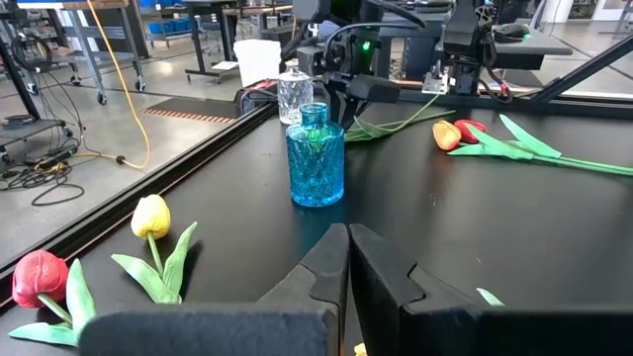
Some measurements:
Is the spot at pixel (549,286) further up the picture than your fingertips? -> No.
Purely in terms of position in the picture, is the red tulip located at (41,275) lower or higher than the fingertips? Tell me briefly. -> The red tulip located at (41,275) is lower in the picture.
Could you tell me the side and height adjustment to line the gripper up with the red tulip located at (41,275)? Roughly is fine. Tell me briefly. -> Adjust 223 mm left and 95 mm down.
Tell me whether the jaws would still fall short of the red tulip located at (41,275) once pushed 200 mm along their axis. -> No.
